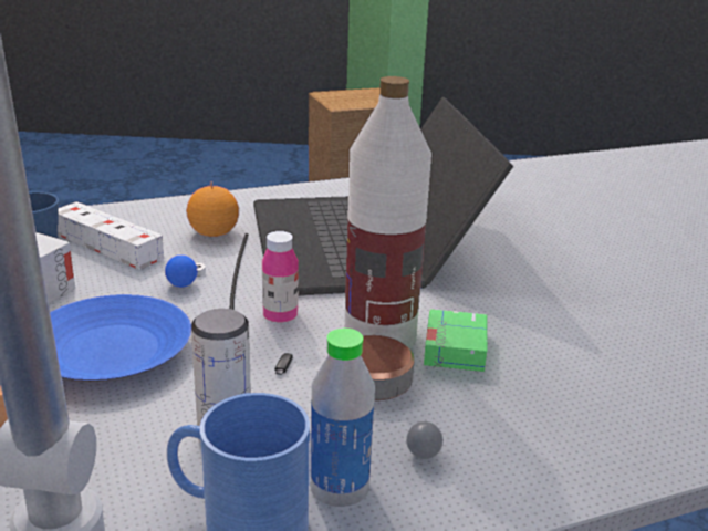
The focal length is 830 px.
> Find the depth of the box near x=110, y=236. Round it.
1.14 m.
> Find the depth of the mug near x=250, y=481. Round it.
0.63 m.
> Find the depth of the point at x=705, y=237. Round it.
1.29 m.
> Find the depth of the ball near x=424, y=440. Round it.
0.78 m.
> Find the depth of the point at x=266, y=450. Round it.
0.73 m.
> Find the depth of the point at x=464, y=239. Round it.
1.26 m.
